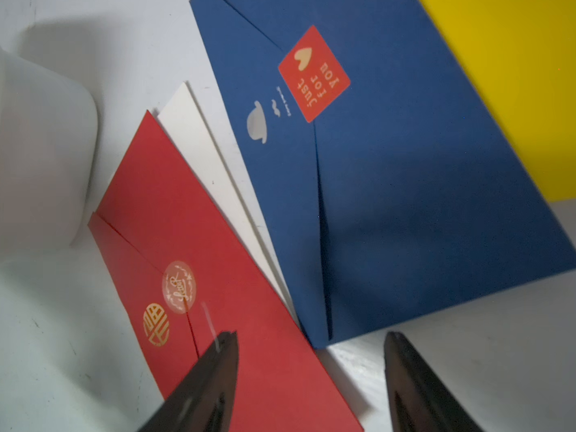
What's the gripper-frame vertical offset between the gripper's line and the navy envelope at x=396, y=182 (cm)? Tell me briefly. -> 4 cm up relative to the gripper axis.
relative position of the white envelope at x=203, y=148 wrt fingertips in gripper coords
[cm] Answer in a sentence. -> Move the gripper 7 cm left, 3 cm up and 11 cm forward.
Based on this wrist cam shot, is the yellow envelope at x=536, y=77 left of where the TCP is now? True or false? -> false
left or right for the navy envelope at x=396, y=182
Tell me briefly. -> Looks like right.
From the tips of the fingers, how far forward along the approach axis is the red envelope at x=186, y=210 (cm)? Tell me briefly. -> Around 9 cm to go.
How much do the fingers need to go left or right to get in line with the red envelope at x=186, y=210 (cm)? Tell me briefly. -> About 8 cm left, I think.
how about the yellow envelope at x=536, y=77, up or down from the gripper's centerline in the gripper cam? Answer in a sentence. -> Nudge it up.
